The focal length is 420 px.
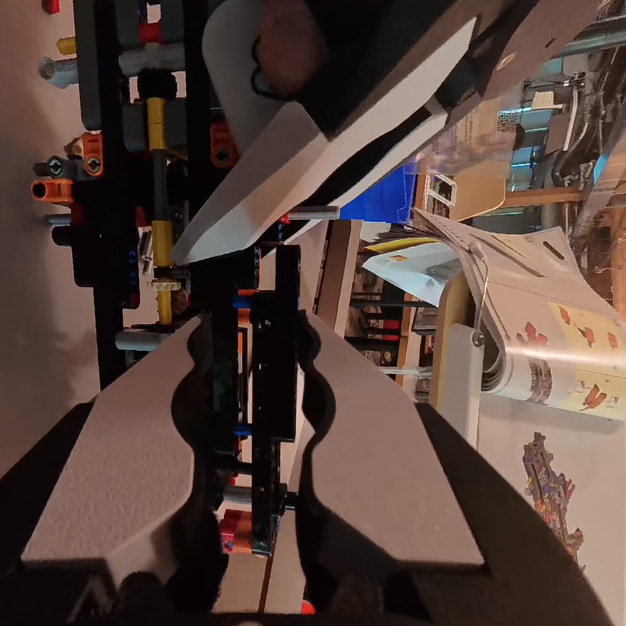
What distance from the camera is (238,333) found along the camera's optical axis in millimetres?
157

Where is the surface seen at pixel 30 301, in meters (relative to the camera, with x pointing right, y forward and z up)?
(-0.119, 0.162, 0.005)

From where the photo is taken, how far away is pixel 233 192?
0.13 metres

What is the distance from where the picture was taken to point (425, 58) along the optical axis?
112 mm

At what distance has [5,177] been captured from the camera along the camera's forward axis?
0.503 ft

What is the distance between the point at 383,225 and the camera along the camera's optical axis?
911 mm

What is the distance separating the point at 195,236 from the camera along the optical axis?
0.14 meters

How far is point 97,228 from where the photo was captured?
0.15m

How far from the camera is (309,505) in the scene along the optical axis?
7.1cm

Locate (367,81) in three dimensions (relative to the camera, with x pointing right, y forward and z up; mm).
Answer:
(11, 108, 53)

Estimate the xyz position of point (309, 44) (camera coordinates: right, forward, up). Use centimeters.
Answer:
(-0.3, 11.7, 6.8)

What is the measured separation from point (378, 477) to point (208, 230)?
0.301 feet

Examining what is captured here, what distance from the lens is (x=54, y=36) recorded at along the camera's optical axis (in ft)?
0.58

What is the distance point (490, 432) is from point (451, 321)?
0.09 meters

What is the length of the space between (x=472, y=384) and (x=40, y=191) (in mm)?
301
